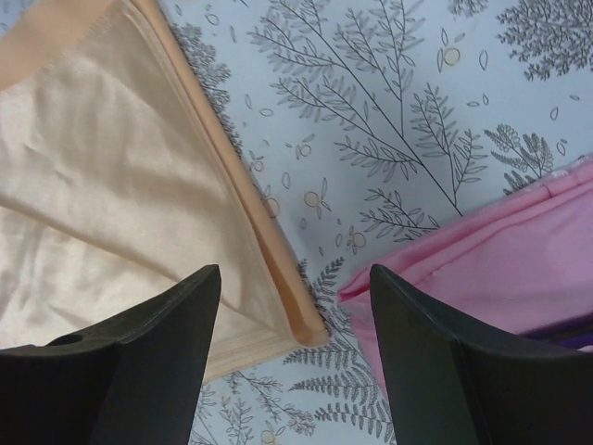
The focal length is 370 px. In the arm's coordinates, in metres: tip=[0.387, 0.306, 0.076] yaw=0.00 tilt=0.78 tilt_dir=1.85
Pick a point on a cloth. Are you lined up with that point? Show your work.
Cloth: pixel (511, 264)
Where the gripper would land if lowered straight down: (321, 248)
Error right in the picture ≈ 0.091 m
Error up in the picture ≈ 0.000 m
Picture right, in the arm's axes = (cos(yaw), sin(yaw)) = (cos(0.00), sin(0.00)) = (1.000, 0.000)
Picture up, in the arm's axes = (-sin(yaw), cos(yaw)) = (0.000, 1.000)
Move = error right × picture right + error up × picture up = 0.091 × (1.000, 0.000) + 0.000 × (0.000, 1.000) = (0.091, 0.000) m
New position = tip + move = (0.387, 0.306) + (0.091, 0.000) = (0.478, 0.306) m
Distance to move = √(0.091² + 0.000²) = 0.091 m
Lined up (within 0.02 m)? 0.091 ≥ 0.02, so no
